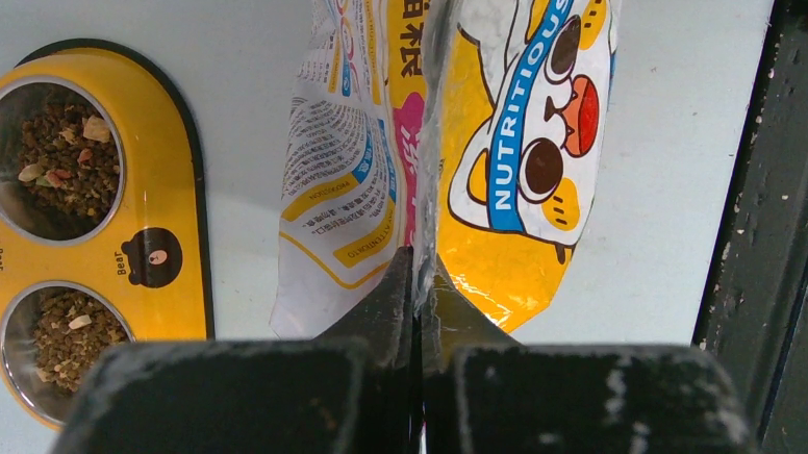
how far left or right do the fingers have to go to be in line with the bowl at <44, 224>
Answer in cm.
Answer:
left by 32.8
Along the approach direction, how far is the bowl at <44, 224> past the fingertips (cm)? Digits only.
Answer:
15.1
